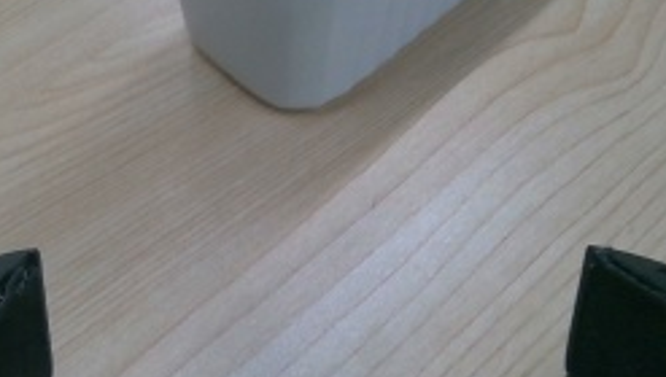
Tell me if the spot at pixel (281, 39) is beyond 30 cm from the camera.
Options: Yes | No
No

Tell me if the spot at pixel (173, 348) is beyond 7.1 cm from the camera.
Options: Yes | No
Yes

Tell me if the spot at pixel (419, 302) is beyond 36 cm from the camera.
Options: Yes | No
No

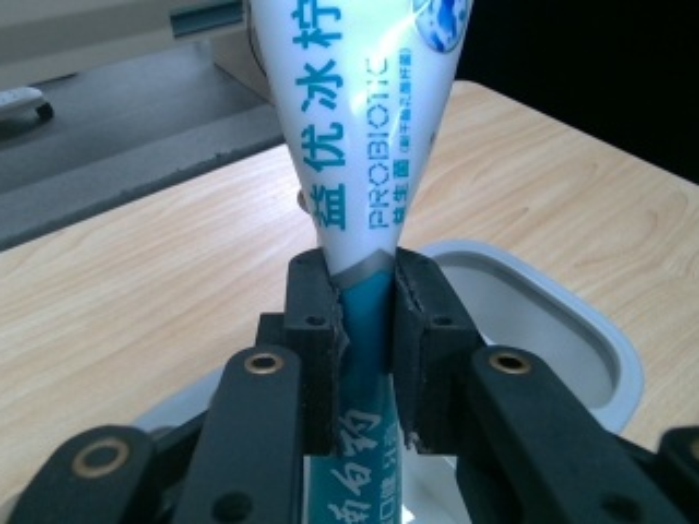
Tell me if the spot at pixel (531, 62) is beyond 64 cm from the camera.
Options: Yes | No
Yes

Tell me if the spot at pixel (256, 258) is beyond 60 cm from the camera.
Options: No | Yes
No

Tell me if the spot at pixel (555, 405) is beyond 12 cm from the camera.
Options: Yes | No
No

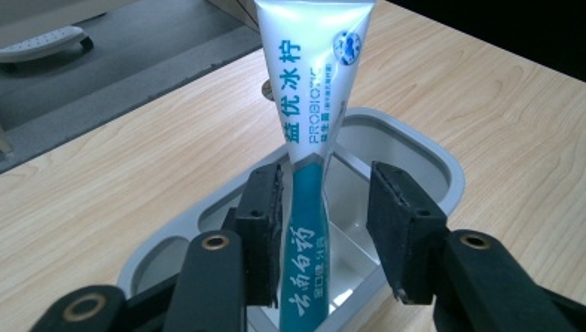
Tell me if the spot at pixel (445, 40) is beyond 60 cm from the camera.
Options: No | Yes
No

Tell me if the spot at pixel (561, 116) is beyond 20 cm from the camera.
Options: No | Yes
Yes

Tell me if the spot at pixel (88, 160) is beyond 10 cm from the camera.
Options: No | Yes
Yes

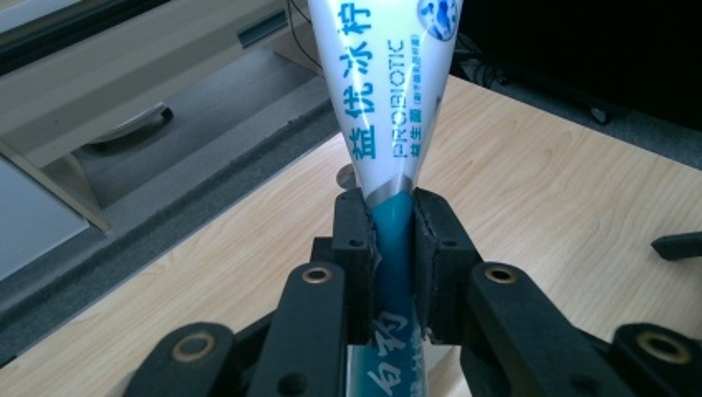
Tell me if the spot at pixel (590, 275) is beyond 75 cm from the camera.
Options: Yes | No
No

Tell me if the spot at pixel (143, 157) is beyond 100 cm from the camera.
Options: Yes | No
Yes

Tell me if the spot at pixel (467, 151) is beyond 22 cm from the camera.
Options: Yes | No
Yes

